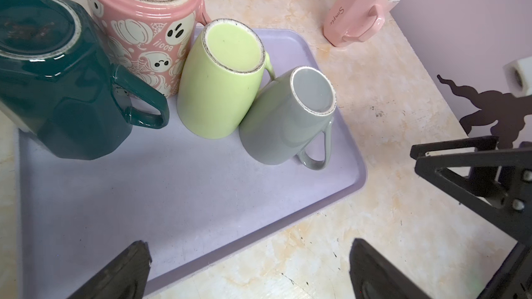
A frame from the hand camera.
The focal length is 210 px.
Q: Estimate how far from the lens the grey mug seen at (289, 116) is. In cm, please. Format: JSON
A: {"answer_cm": 19.5}
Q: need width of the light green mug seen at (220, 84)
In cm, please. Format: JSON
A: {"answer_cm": 7.1}
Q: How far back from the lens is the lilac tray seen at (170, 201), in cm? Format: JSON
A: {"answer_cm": 21.1}
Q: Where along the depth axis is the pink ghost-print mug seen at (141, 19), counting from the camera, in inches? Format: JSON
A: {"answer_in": 5.9}
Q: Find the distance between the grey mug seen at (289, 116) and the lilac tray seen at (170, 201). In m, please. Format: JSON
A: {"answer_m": 0.140}
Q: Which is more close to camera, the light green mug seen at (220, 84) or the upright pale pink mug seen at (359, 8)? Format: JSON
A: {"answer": "light green mug"}
